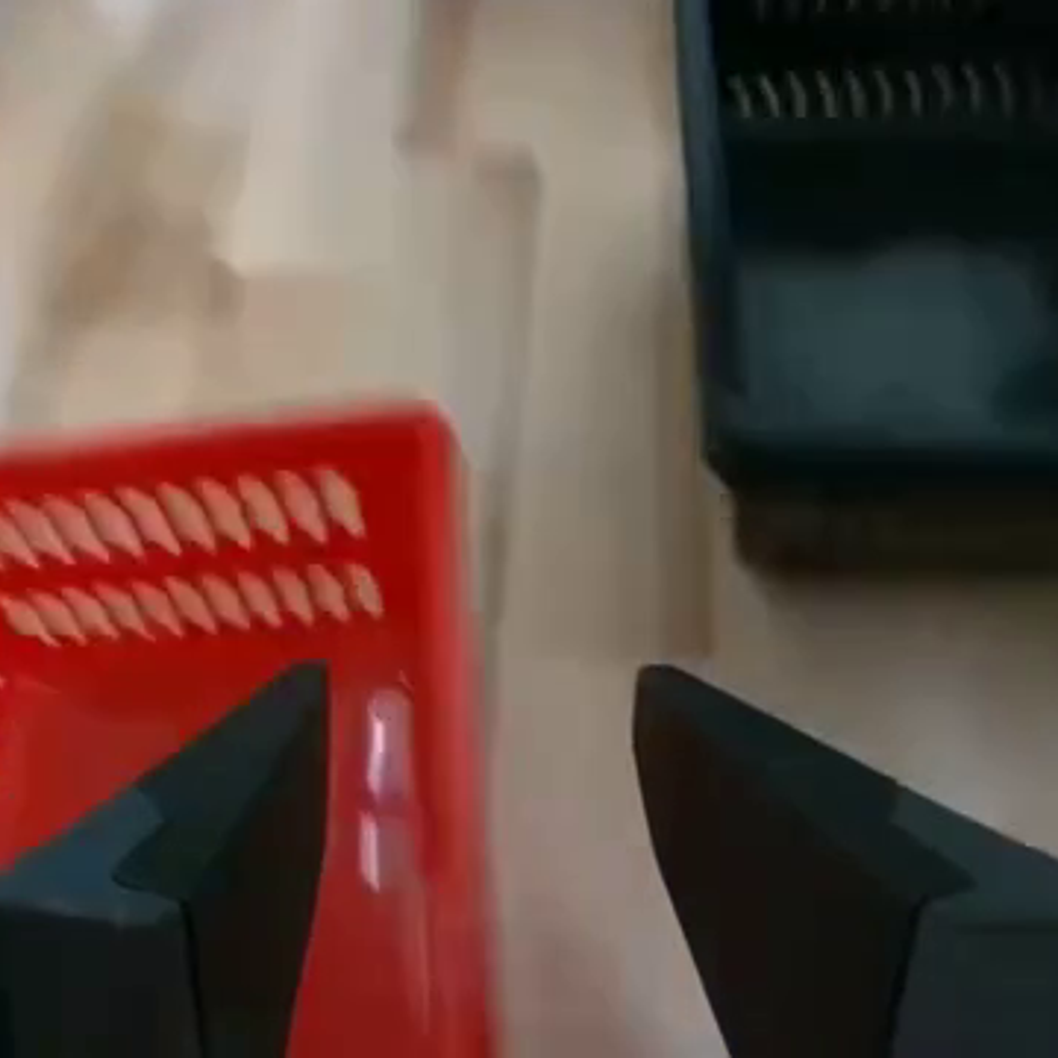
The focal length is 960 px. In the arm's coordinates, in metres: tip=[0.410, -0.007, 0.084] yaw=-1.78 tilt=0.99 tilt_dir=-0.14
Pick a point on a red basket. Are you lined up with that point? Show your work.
Red basket: at (54, 601)
Where the gripper would land, going straight down: (504, 914)
Error right in the image ≈ -0.088 m
Error up in the image ≈ 0.056 m
Image right, in the arm's axes = (cos(yaw), sin(yaw)) = (cos(-1.78), sin(-1.78)) = (-0.208, -0.978)
Image up, in the arm's axes = (-sin(yaw), cos(yaw)) = (0.978, -0.208)
Move = error right × image right + error up × image up = -0.088 × (-0.208, -0.978) + 0.056 × (0.978, -0.208) = (0.073, 0.074) m
Goal = tip + move = (0.410, -0.007) + (0.073, 0.074) = (0.483, 0.067) m
Distance to move = √(0.073² + 0.074²) = 0.104 m
Lined up (within 0.02 m)? 0.104 ≥ 0.02, so no
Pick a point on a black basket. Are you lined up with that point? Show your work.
Black basket: at (1015, 177)
Where the gripper would land, going straight down: (504, 914)
Error right in the image ≈ 0.147 m
Error up in the image ≈ 0.173 m
Image right, in the arm's axes = (cos(yaw), sin(yaw)) = (cos(-1.78), sin(-1.78)) = (-0.208, -0.978)
Image up, in the arm's axes = (-sin(yaw), cos(yaw)) = (0.978, -0.208)
Move = error right × image right + error up × image up = 0.147 × (-0.208, -0.978) + 0.173 × (0.978, -0.208) = (0.139, -0.180) m
Goal = tip + move = (0.410, -0.007) + (0.139, -0.180) = (0.549, -0.187) m
Distance to move = √(0.139² + (-0.180)²) = 0.227 m
Lined up (within 0.02 m)? 0.227 ≥ 0.02, so no
